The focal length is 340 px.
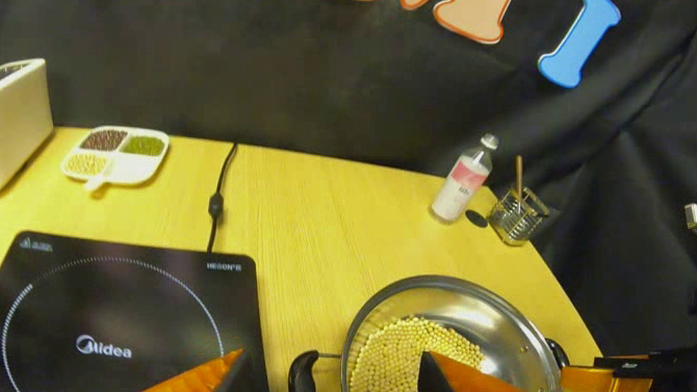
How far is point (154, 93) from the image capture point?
0.464 m

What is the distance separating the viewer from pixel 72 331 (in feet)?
0.578

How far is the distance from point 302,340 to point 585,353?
0.486 metres

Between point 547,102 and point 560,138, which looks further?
point 560,138

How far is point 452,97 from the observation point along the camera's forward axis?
23.39 inches

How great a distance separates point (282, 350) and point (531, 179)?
835 millimetres

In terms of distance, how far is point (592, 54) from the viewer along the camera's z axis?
1.784ft

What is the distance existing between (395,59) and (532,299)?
0.517 meters

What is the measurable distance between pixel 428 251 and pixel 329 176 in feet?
0.754

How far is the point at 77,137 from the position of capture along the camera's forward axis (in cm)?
43.4

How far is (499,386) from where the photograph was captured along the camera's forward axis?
0.102 meters

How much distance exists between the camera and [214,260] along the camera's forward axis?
0.983 feet

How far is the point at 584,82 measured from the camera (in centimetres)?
60.5

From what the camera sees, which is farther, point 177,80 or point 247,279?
point 177,80

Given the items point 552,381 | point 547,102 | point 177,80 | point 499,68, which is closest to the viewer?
point 552,381

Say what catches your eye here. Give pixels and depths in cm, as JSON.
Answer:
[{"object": "induction cooktop", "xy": [119, 338], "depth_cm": 19.1}, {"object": "divided dish", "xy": [115, 154], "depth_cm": 42.6}]

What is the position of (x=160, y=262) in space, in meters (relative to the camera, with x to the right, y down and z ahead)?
(-0.176, 0.068, 0.270)

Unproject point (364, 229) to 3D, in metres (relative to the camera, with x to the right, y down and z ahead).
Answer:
(0.025, 0.057, 0.503)
